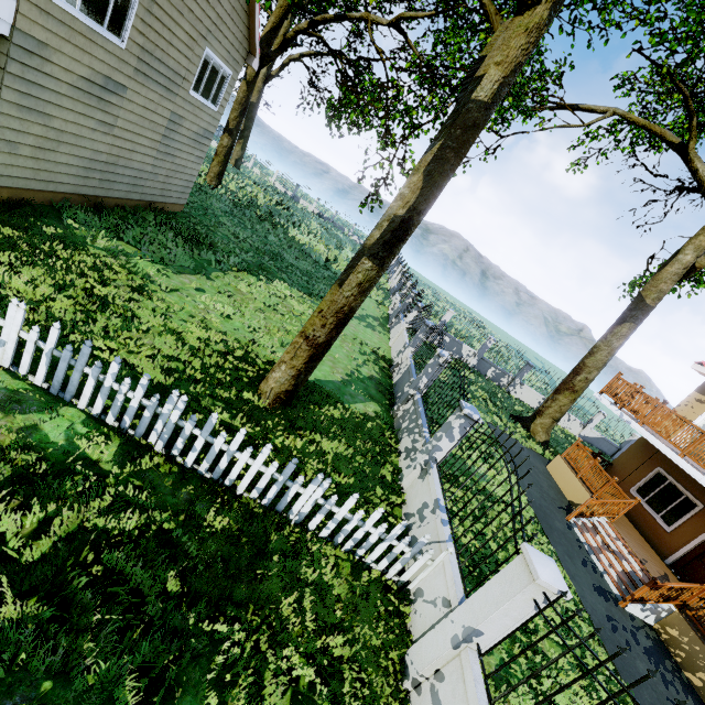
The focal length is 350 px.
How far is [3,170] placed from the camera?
7500 millimetres

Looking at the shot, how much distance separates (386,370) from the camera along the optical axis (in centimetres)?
1341

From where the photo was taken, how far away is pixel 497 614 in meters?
3.82

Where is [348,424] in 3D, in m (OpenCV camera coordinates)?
(-0.09, 1.73, 8.43)

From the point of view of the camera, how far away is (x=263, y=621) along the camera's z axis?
13.7ft

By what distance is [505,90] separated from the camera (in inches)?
212

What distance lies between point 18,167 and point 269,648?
10.5m

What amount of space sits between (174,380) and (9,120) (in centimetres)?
642

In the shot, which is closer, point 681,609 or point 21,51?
point 21,51

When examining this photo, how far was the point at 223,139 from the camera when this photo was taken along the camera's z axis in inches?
832

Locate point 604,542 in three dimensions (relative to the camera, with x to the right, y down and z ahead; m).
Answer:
(7.79, 5.88, 10.91)

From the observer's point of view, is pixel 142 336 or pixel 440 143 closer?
pixel 440 143

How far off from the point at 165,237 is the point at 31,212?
3.74 m

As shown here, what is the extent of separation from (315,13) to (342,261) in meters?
13.8

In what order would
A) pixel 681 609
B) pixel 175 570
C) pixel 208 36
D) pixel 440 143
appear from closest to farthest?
pixel 175 570
pixel 440 143
pixel 681 609
pixel 208 36

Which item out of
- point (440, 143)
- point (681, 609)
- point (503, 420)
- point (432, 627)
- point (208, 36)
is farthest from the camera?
point (503, 420)

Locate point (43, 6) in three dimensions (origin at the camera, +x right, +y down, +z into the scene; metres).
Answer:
(-5.69, -6.38, 6.50)

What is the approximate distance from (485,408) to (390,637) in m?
13.4

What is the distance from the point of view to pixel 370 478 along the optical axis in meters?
7.06

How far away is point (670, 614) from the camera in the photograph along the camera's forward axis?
912 cm

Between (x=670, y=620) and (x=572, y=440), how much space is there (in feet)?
48.9

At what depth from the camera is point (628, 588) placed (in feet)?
31.4

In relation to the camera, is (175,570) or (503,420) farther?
(503,420)
